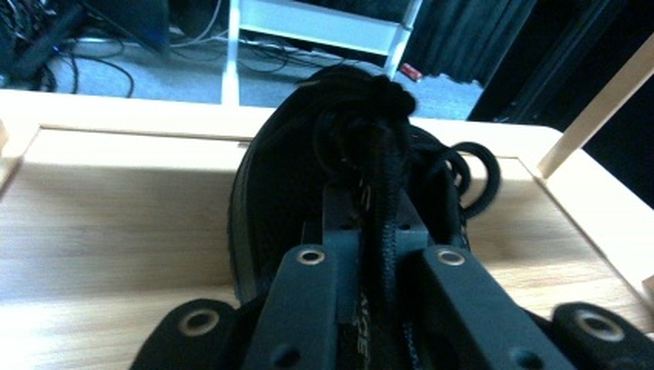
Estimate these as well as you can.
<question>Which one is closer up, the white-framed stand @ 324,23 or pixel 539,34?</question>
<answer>Pixel 539,34.</answer>
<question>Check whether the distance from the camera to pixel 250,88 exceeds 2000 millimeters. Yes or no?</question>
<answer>No.</answer>
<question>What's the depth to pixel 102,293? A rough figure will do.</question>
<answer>164 millimeters.</answer>
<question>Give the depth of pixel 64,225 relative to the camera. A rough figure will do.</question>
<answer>183 millimeters.</answer>
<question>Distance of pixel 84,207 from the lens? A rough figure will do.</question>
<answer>194 millimeters.</answer>
